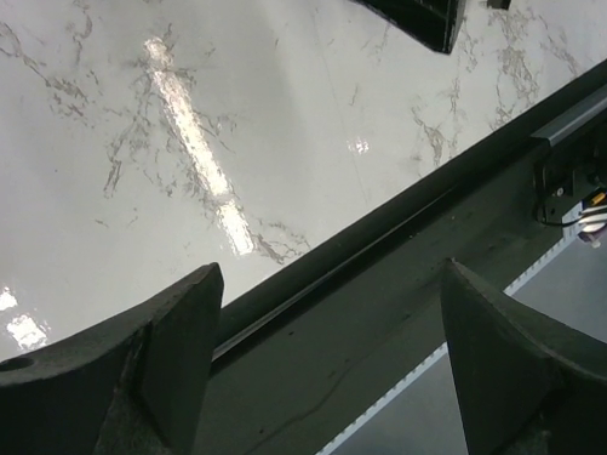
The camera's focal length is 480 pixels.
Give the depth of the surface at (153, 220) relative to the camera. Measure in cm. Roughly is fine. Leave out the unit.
25

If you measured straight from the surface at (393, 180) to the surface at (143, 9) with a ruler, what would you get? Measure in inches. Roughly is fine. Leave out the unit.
7

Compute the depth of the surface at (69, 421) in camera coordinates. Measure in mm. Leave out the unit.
68

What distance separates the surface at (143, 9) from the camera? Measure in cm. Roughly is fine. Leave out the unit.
22

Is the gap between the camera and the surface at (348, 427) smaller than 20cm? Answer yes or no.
no

